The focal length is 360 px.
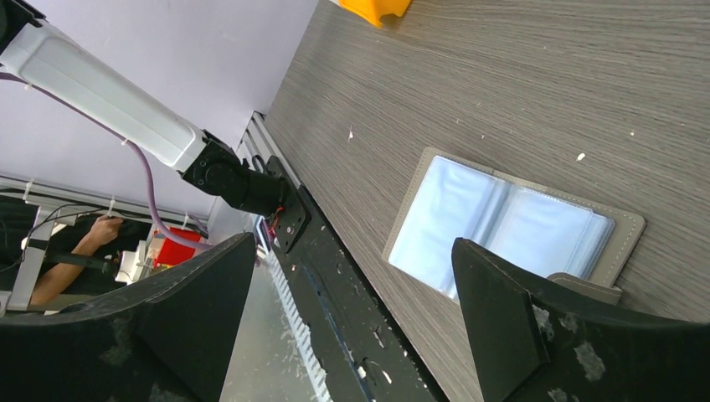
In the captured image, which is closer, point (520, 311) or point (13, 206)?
point (520, 311)

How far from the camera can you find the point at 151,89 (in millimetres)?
675

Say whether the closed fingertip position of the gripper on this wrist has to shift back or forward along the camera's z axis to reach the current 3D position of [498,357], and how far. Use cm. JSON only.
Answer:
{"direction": "back", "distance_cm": 4.8}

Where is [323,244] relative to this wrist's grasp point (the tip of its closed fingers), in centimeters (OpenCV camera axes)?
(-3.8, 3.5, 29.2)

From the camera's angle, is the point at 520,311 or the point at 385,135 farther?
the point at 385,135

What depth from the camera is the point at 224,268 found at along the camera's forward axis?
0.118 meters

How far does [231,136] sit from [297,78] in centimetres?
23.1

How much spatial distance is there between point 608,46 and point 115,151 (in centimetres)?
78.7

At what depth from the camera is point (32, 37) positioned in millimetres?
341

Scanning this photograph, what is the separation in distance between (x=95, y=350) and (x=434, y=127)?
322 mm

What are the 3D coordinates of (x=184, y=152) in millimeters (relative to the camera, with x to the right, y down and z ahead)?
(-213, -62, 444)

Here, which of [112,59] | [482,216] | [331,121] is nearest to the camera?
[482,216]

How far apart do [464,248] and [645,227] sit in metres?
0.134

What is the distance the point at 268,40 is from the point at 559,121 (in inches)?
24.15

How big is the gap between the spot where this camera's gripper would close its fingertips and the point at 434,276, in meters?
0.146

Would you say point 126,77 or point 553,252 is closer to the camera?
point 553,252

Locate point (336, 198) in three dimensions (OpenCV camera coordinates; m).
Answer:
(-0.025, -0.004, 0.447)

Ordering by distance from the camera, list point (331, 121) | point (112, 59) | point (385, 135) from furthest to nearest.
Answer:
point (112, 59) > point (331, 121) > point (385, 135)

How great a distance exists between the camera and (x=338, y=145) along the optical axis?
18.77 inches

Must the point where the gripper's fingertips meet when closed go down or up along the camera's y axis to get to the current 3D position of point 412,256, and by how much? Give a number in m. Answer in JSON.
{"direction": "down", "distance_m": 0.026}

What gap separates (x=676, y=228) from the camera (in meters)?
0.186

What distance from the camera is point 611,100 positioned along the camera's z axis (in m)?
0.226

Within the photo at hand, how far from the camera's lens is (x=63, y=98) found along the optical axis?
14.68 inches

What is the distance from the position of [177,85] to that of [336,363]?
59.8 centimetres

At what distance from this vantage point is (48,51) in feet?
1.156

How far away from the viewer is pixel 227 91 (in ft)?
2.393

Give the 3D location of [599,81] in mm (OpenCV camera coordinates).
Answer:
(159, -79, 234)
